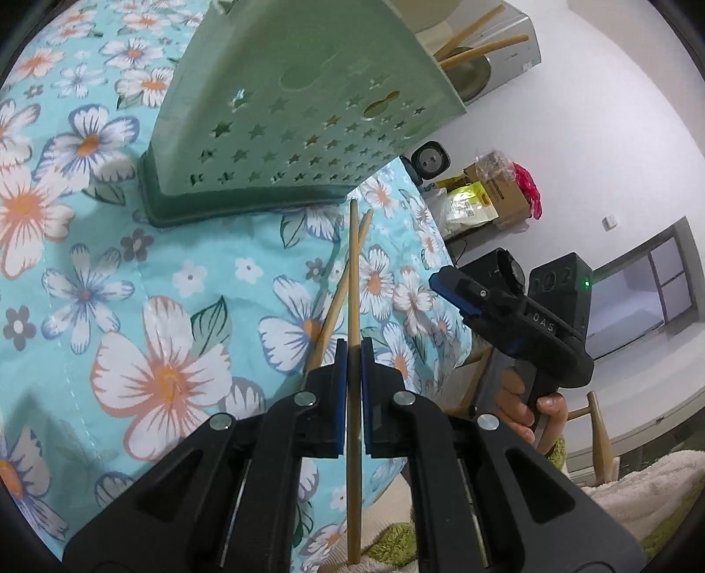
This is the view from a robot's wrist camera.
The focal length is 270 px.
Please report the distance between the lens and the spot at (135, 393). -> Approximately 76 mm.
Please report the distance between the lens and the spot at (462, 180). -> Approximately 1679 mm.
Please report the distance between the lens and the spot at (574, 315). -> Approximately 182 mm.
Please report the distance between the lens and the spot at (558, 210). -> Approximately 1517 mm.
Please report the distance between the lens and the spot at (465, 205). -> Approximately 1553 mm.
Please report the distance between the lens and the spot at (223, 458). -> Approximately 54 mm.
